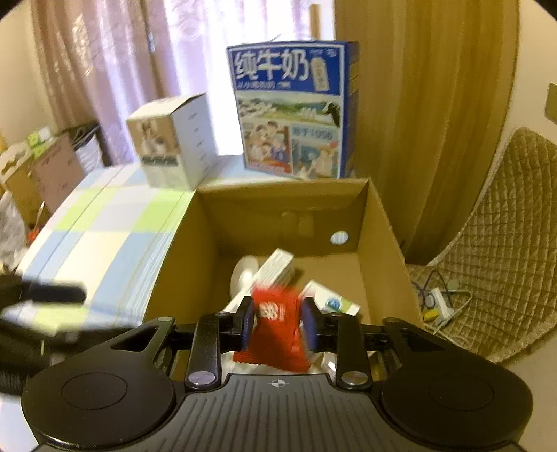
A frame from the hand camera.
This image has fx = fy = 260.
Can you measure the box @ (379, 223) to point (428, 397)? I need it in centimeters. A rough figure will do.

22

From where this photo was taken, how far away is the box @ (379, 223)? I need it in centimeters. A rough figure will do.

25

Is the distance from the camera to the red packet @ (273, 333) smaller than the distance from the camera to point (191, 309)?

yes

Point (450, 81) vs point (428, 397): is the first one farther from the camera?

yes

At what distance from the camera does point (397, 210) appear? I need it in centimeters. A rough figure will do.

70

